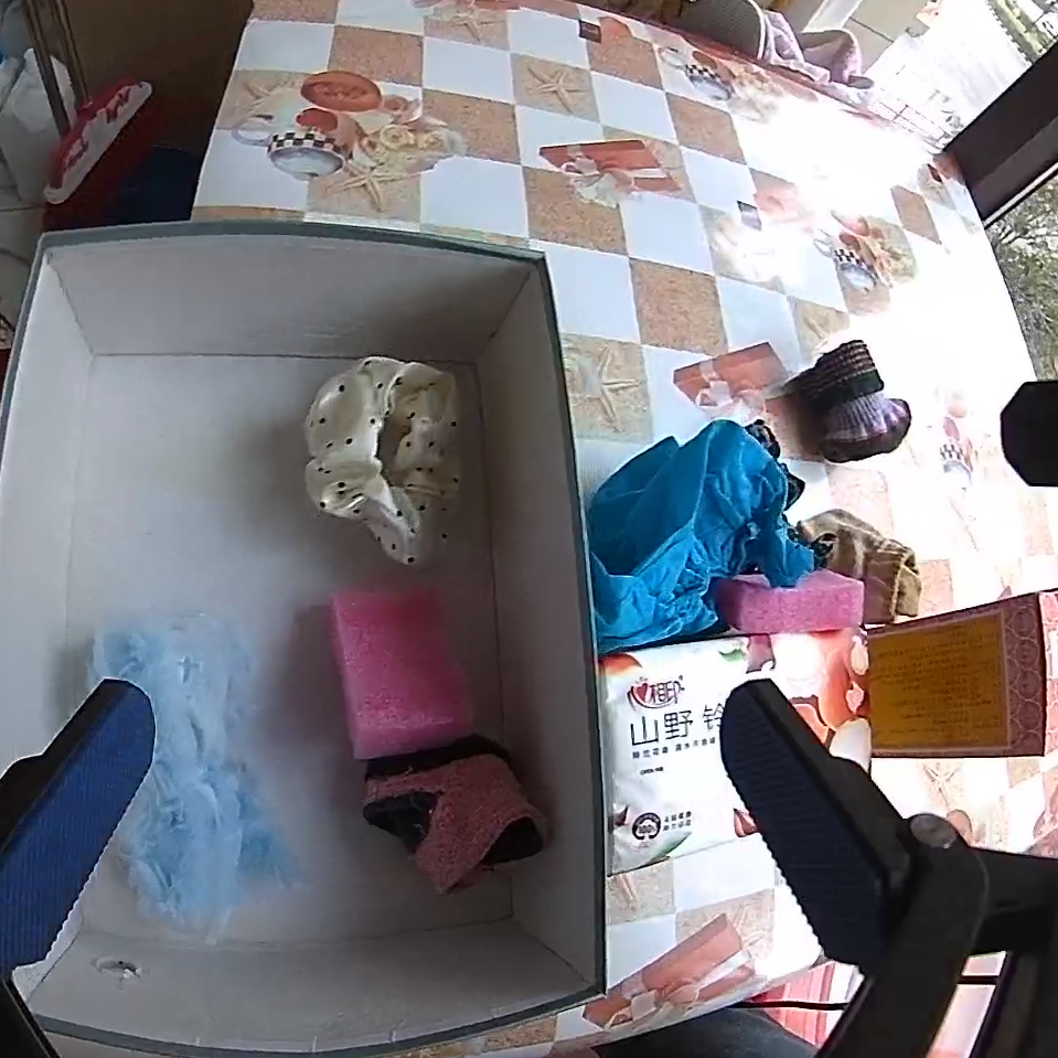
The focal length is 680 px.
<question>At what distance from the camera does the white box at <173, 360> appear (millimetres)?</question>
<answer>around 313 millimetres</answer>
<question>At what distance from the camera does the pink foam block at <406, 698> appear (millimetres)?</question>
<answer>around 254 millimetres</answer>
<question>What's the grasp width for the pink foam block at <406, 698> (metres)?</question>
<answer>around 0.045 metres</answer>
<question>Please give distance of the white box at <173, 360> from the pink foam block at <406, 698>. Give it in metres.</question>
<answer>around 0.196 metres</answer>
